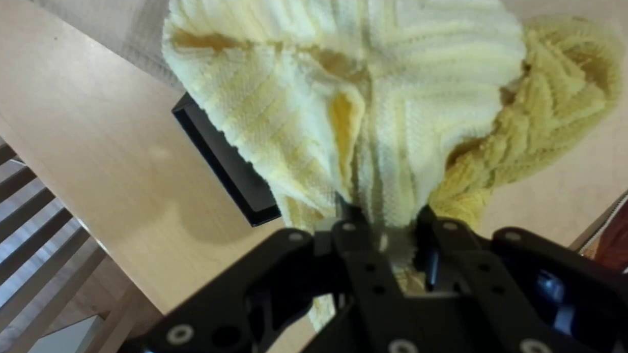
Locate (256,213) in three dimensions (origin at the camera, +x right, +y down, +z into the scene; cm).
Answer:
(-5.1, 3.3, 33.3)

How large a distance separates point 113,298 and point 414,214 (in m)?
1.698

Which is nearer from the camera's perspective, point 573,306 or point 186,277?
point 573,306

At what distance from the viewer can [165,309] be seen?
52.6cm

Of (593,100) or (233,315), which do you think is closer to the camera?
(233,315)

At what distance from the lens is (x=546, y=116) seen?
140 millimetres

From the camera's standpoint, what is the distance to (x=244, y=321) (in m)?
0.086

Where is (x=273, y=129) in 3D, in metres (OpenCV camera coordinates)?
(-0.016, -0.018, 0.143)

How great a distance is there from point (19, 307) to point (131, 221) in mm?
266

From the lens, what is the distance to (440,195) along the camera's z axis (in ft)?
0.490

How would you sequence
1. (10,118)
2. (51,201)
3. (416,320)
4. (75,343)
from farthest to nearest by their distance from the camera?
1. (75,343)
2. (51,201)
3. (10,118)
4. (416,320)

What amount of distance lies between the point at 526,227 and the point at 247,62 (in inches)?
18.23

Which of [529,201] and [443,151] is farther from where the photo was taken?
[529,201]

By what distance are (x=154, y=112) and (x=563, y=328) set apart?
0.385 meters

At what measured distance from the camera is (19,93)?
37.4 centimetres

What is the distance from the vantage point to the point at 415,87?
0.132m

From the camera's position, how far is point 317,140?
14.1cm

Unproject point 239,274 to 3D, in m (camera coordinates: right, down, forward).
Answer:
(-0.020, 0.027, 0.102)

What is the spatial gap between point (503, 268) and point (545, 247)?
29mm

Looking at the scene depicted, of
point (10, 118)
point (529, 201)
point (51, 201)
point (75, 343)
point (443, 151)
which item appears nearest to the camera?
point (443, 151)

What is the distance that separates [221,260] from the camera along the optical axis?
485 millimetres

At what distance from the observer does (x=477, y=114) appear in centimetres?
13.6

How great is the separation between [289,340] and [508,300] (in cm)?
53.8
